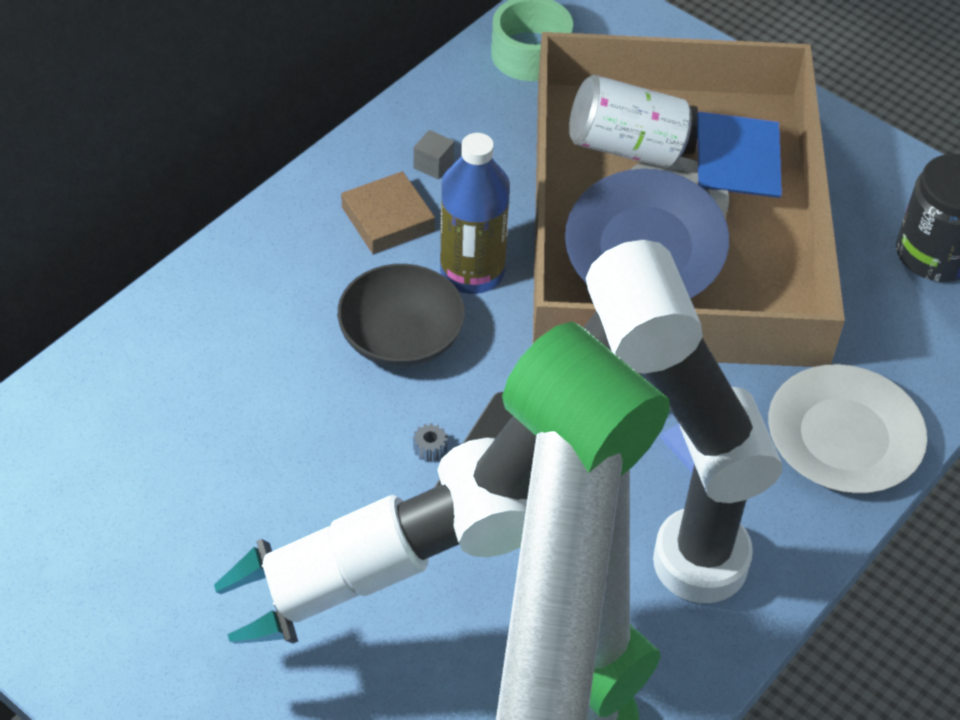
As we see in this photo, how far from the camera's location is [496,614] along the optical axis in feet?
5.098

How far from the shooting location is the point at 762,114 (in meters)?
1.961

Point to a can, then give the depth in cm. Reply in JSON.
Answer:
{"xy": [630, 121], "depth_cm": 176.6}

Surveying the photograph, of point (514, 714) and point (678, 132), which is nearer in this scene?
point (514, 714)

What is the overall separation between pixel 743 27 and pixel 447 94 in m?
1.303

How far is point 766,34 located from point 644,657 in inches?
78.60

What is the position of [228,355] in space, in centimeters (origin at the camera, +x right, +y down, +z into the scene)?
(-25.1, -0.4, 172.7)

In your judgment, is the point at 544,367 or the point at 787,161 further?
the point at 787,161

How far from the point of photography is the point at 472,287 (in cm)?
177.9

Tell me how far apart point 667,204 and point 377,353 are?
1.112ft

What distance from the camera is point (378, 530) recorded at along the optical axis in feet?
4.564

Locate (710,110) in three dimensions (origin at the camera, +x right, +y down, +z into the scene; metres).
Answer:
(0.262, -0.283, 1.963)

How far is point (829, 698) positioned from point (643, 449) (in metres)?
1.351

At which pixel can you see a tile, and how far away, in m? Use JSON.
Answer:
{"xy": [739, 154], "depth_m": 1.835}

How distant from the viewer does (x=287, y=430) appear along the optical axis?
1672mm

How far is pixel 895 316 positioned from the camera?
178.6 cm

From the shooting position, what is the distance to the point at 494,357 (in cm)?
173.6

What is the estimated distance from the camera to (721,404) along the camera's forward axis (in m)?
1.354

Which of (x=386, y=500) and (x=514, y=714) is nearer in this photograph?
(x=514, y=714)
